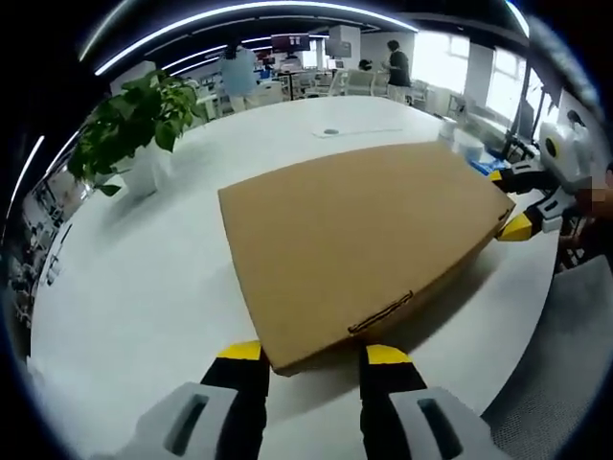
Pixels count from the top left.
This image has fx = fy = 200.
A string stretched from the point at (210,264) to the point at (227,160) would measure 293 mm.
Looking through the camera, the point at (299,285) is about 104 mm away.
From the lens, the point at (227,160) is about 402 mm away.
Of the point at (290,83) and the point at (210,264), the more remote from the camera is the point at (290,83).
The 3D distance between the point at (290,83) and the point at (402,137) comes to 3028 mm.
